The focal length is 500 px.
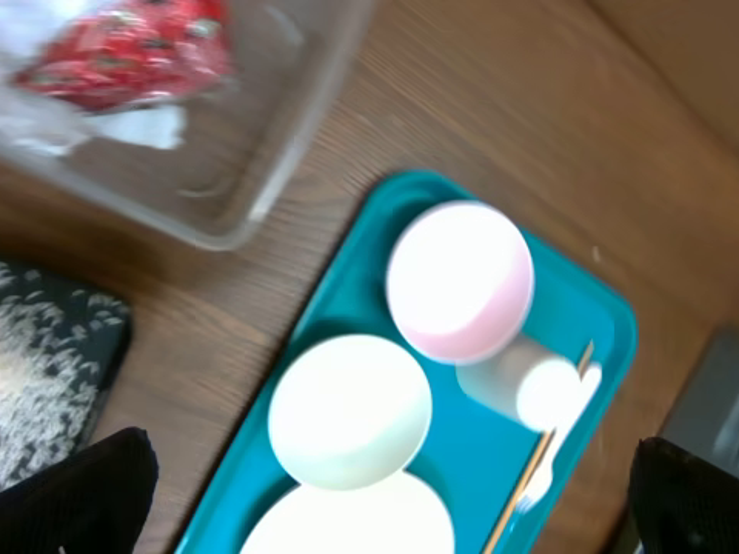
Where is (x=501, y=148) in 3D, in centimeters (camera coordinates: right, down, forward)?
(11.2, -10.9, 42.0)

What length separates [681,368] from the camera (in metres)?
0.514

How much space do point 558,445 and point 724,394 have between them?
0.598ft

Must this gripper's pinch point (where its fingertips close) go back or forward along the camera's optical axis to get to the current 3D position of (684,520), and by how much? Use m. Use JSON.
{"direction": "back", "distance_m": 0.018}

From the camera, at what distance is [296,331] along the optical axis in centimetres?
37.6

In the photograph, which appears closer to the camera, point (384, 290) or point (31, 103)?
point (31, 103)

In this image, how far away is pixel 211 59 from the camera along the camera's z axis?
30.6 cm

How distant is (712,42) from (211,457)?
51.4 centimetres

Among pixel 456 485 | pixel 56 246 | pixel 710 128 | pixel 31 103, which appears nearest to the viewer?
pixel 31 103

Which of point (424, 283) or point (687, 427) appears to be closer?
point (424, 283)

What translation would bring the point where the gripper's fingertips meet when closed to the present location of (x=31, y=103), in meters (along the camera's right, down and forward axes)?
(-0.178, -0.123, 0.170)

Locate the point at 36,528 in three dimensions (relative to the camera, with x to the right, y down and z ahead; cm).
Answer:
(-4.4, 3.3, 6.7)

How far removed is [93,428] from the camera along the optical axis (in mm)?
357

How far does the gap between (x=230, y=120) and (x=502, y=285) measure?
242 mm

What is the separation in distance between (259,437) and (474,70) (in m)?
0.340

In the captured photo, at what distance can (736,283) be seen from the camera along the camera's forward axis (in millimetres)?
521

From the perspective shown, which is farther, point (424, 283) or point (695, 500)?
point (424, 283)

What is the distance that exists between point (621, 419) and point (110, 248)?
490 millimetres

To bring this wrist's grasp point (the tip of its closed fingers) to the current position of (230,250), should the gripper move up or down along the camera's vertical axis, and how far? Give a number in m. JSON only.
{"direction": "up", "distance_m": 0.054}

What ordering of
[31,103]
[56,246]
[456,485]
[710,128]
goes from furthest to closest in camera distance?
1. [710,128]
2. [456,485]
3. [56,246]
4. [31,103]

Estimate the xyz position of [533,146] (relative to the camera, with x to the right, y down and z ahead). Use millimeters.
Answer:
(143, -113, 428)

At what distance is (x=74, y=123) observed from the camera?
10.90 inches

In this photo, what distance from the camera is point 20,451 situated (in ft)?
1.134

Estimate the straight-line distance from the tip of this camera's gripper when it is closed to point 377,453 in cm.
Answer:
31.3

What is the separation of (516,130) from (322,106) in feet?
0.549

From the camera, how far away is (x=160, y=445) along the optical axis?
1.229 feet

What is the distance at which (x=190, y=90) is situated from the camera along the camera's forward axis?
1.023 feet
